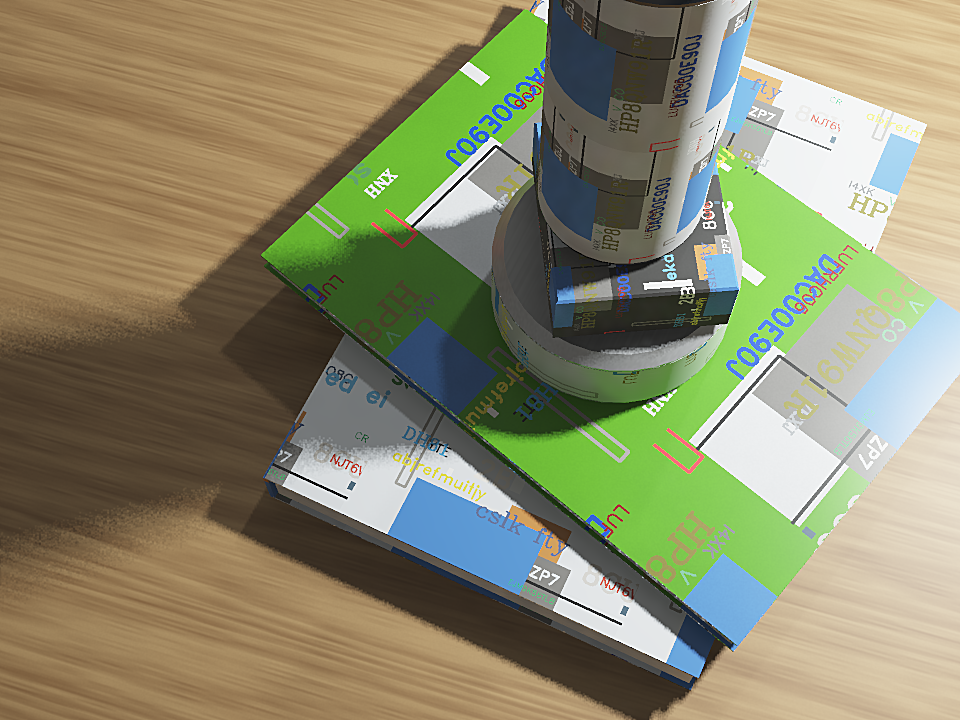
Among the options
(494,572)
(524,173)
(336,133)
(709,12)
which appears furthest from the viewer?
(336,133)

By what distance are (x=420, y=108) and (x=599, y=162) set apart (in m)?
0.167

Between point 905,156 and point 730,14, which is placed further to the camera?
point 905,156

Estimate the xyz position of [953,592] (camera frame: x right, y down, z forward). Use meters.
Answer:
(0.165, 0.081, 0.500)

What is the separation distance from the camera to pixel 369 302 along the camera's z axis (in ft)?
1.691

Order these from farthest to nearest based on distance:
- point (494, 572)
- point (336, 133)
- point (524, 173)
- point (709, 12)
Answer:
point (336, 133) > point (524, 173) > point (494, 572) > point (709, 12)

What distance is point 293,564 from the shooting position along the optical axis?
0.505 meters

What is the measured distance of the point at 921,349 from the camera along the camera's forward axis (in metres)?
0.506

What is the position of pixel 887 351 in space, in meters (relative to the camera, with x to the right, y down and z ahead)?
(0.143, -0.003, 0.506)

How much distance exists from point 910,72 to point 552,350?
0.226m

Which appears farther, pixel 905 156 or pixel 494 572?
pixel 905 156

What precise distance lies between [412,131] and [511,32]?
2.35 inches

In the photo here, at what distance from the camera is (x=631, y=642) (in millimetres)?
473

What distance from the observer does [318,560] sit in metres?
0.506

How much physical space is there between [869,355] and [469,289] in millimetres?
143

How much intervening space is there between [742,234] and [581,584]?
0.143m

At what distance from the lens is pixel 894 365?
0.504 m

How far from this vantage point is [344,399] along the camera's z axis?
1.671 feet

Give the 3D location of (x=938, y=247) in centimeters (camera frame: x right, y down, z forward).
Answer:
(17.8, -4.4, 55.7)

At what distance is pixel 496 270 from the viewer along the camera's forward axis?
19.06 inches

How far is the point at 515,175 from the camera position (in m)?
0.537

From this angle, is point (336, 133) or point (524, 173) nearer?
point (524, 173)

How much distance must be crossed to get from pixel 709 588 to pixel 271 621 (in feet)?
0.493
